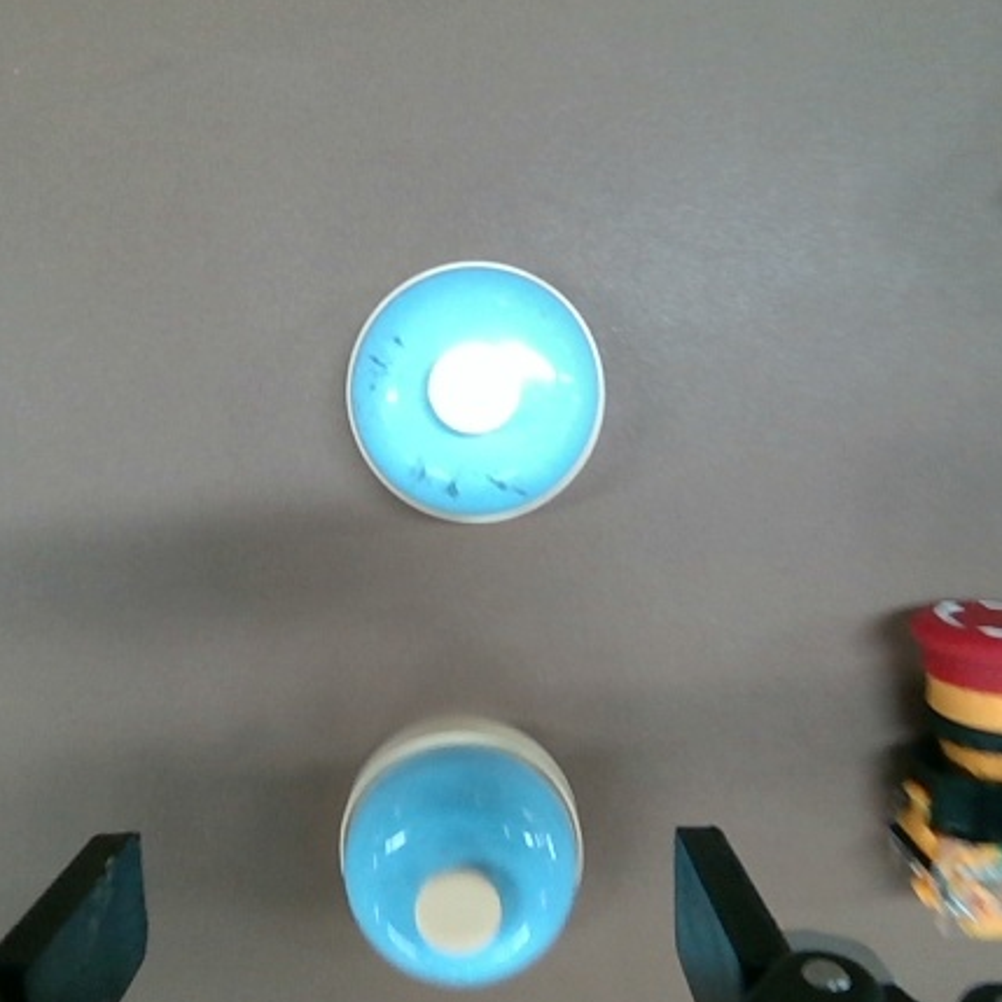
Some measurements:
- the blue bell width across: 5.7 centimeters
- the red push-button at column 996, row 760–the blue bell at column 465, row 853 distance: 12.4 centimeters
